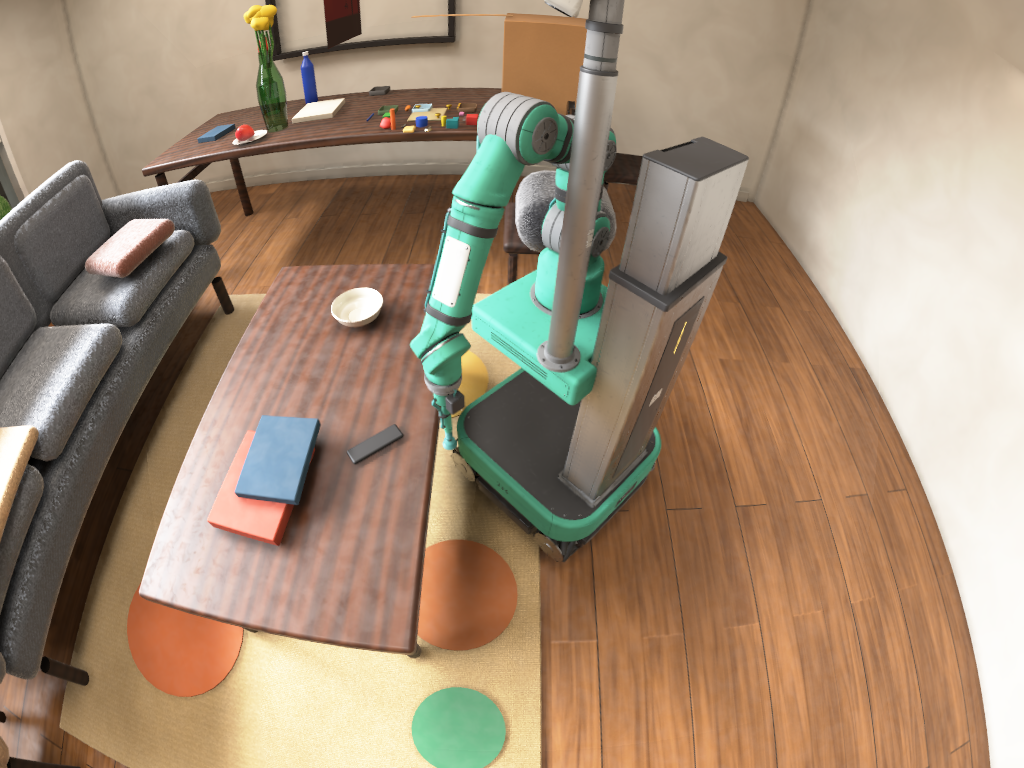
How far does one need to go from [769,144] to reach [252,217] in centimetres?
384.3

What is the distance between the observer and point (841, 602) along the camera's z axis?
4.155ft

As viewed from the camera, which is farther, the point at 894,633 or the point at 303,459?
the point at 894,633

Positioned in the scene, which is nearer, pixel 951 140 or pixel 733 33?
pixel 951 140

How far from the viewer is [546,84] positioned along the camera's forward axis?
6.043 feet

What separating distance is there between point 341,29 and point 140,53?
1.92 meters

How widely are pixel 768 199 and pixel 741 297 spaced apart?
1.33m

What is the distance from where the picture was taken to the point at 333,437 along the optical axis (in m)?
1.08

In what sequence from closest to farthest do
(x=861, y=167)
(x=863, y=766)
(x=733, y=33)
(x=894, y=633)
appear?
(x=863, y=766)
(x=894, y=633)
(x=861, y=167)
(x=733, y=33)

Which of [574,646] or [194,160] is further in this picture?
[194,160]

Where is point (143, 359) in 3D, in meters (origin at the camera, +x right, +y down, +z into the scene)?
(-1.426, -0.095, 1.418)

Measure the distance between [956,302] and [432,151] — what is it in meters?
3.33

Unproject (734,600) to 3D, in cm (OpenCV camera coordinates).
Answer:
(73.3, 71.3, 130.8)

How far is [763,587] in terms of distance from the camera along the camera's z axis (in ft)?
4.37

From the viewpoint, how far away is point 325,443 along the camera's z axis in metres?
1.07

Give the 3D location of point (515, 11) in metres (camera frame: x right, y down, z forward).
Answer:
(0.022, -2.346, 2.296)

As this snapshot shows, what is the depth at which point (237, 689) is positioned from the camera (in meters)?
1.03

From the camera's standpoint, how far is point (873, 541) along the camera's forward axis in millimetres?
1414

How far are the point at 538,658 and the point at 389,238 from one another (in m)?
2.29

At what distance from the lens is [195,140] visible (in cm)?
191.9

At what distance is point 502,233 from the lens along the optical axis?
264.2cm

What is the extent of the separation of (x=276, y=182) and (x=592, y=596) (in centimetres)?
358.5

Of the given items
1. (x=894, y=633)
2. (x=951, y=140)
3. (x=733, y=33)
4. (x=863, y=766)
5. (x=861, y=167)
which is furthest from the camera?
(x=733, y=33)
